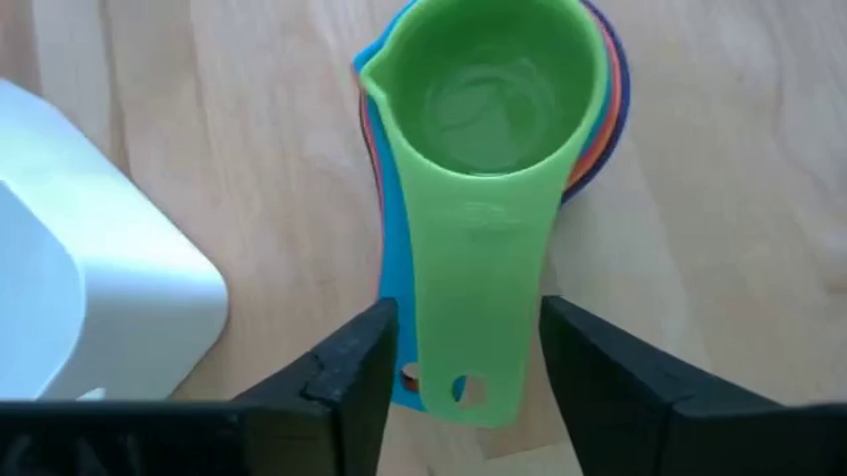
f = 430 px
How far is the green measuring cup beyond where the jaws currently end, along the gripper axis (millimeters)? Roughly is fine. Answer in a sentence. The green measuring cup lies ahead of the gripper tips, along the gripper axis, by 44 mm.
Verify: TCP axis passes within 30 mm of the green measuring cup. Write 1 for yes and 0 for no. 0
